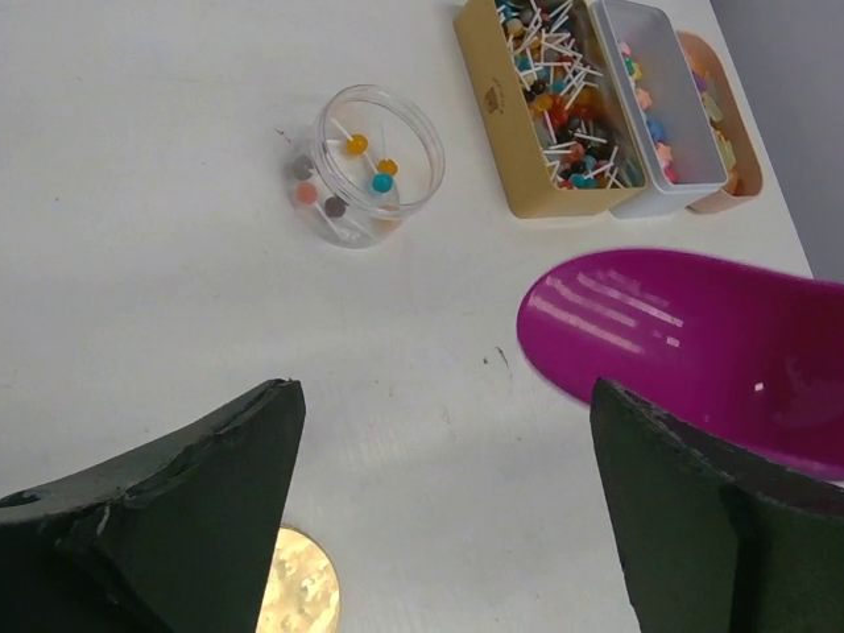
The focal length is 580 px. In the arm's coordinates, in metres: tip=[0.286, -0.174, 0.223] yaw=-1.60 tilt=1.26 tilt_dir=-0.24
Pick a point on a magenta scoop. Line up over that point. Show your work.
Magenta scoop: pixel (801, 365)
Where the gripper would land: (250, 454)
Gap right in the picture ≈ 0.098 m
Gap up in the picture ≈ 0.011 m
Picture right, in the arm's axes = (cos(yaw), sin(yaw)) = (cos(-1.60), sin(-1.60)) = (-0.029, -1.000)
Picture up, in the arm's axes = (-sin(yaw), cos(yaw)) = (1.000, -0.029)
Move = gap right × picture right + gap up × picture up = 0.098 × (-0.029, -1.000) + 0.011 × (1.000, -0.029) = (0.008, -0.098) m
Target = tip + move = (0.286, -0.174) + (0.008, -0.098) = (0.294, -0.272) m
Length of the move = √(0.008² + (-0.098)²) = 0.098 m
Lined up to begin with (within 0.02 m)? 0.098 ≥ 0.02, so no
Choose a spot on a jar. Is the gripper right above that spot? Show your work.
Jar: pixel (365, 164)
Where the gripper would land: (250, 454)
Gap right in the picture ≈ 0.051 m
Gap up in the picture ≈ 0.194 m
Picture right, in the arm's axes = (cos(yaw), sin(yaw)) = (cos(-1.60), sin(-1.60)) = (-0.029, -1.000)
Picture up, in the arm's axes = (-sin(yaw), cos(yaw)) = (1.000, -0.029)
Move = gap right × picture right + gap up × picture up = 0.051 × (-0.029, -1.000) + 0.194 × (1.000, -0.029) = (0.193, -0.057) m
Target = tip + move = (0.286, -0.174) + (0.193, -0.057) = (0.479, -0.231) m
Length of the move = √(0.193² + (-0.057)²) = 0.201 m
Lined up (within 0.02 m)? 0.201 ≥ 0.02, so no
